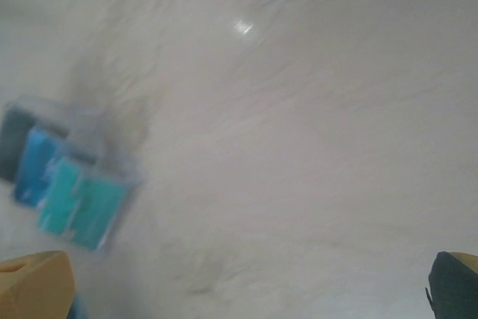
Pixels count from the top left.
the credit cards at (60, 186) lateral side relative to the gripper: left
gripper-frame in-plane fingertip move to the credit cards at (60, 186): 16.1 cm to the left; 9.8 cm down
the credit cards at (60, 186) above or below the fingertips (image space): above
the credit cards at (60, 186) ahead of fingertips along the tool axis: 17.8 cm
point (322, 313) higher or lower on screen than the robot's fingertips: lower
